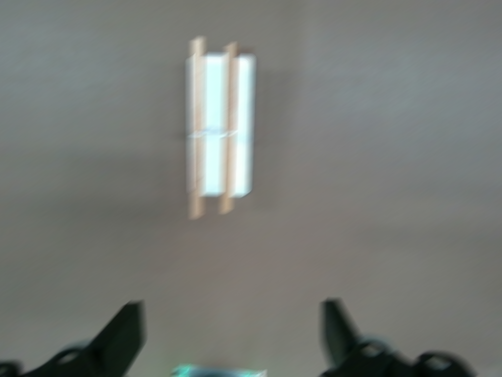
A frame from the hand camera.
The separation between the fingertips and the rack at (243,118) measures 40.7 cm.
